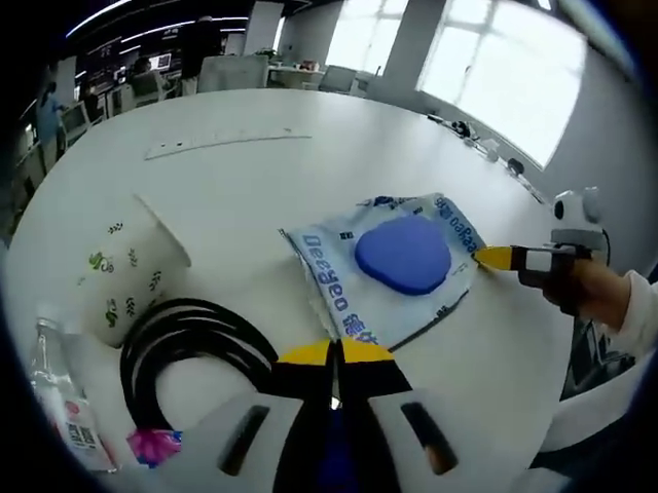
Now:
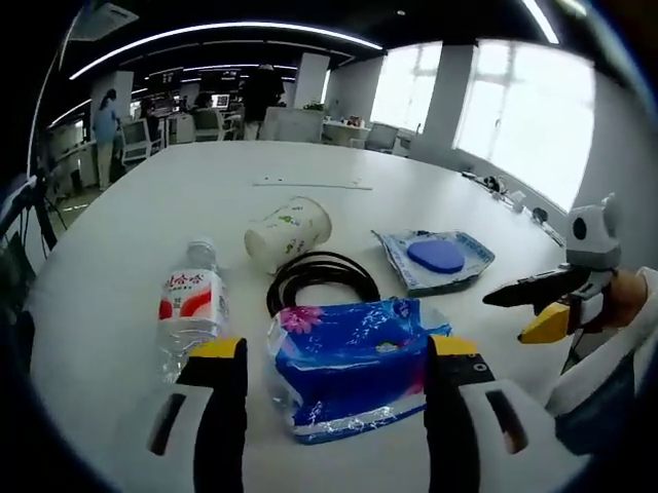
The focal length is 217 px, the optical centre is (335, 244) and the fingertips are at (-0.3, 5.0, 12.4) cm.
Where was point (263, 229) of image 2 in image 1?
[75, 289]
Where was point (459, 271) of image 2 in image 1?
[441, 284]
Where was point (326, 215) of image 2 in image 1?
[164, 227]
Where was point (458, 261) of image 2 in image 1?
[442, 264]
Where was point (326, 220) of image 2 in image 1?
[166, 238]
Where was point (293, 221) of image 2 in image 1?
[104, 264]
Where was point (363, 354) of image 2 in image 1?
out of view
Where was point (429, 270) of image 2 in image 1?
[392, 292]
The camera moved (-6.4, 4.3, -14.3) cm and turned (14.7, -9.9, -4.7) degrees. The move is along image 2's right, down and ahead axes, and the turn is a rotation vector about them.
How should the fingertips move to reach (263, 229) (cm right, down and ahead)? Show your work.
In image 1: (75, 289)
Lens distortion: too large to triangulate
Estimated depth ≈ 20.6 cm
Right of the camera ≈ -7.1 cm
Down from the camera ≈ -1.4 cm
Offset = (right, down, depth) - fingertips = (-7.1, -1.4, 20.6) - (-0.3, 5.0, 12.4) = (-6.8, -6.4, 8.2) cm
Is that point where the fingertips would close? no
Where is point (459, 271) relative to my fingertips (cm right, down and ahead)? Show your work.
In image 1: (441, 284)
Lens distortion: noticeable, but triangulation still works here
With the camera's turn undone = (441, 284) rotated by (-14.7, 9.9, 4.7) degrees = (499, 367)
Disparity in y = 367 - 271 = 96 px
Pixels from centre = 367 - 244 = 123 px
Depth = (focal length · move down - pixels from centre · move ahead) / disparity = (217 · 4.3 - 123 · (-14.3)) / 96 = (933.1 - (-1758.9)) / 96 = 2692 / 96 = 28.0 cm
Right of the camera ≈ 18.1 cm
Down from the camera ≈ 4.0 cm
Offset = (right, down, depth) - fingertips = (18.1, 4.0, 28.0) - (-0.3, 5.0, 12.4) = (18.4, -1.0, 15.6) cm
Is that point where the fingertips would close? no
